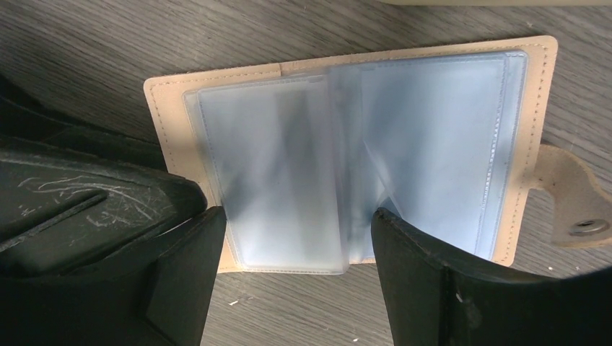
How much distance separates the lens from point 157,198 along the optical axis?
0.384ft

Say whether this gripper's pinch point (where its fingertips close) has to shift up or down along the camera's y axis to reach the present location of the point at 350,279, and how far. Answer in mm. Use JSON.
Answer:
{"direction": "down", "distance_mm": 38}

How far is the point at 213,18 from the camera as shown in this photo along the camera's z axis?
0.12 metres

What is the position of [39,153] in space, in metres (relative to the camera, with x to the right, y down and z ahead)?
(-0.085, -0.008, 0.100)

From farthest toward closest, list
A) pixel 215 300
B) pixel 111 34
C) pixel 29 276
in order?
pixel 215 300
pixel 111 34
pixel 29 276

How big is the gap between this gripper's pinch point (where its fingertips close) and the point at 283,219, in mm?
7

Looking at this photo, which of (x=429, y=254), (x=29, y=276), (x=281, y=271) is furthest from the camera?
(x=281, y=271)

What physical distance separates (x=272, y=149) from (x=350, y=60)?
0.05 m

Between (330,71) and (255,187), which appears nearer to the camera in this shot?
(330,71)

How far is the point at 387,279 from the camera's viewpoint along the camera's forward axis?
0.12 meters

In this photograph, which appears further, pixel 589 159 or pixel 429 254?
pixel 589 159

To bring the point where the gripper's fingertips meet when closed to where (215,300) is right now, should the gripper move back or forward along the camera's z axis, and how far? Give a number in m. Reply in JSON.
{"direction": "forward", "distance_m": 0.043}

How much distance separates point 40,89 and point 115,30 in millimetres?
53

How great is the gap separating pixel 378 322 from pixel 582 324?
0.15 metres

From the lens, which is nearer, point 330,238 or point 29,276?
point 29,276

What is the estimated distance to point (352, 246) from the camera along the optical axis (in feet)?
0.52

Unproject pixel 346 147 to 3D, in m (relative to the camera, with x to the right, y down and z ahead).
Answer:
(0.019, -0.013, 0.135)

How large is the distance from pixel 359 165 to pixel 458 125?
0.04 meters

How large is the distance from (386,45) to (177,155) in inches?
4.04

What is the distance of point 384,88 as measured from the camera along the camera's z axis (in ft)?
0.41

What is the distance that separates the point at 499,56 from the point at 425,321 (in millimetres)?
98

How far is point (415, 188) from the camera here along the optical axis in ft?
0.46

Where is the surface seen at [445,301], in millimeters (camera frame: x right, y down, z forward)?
(34, 30, 74)

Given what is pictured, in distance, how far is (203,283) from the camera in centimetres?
11.8

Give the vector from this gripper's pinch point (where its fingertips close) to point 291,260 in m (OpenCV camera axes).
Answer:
(-0.002, 0.026, 0.015)

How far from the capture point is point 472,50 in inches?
4.59

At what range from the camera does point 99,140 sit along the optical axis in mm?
137
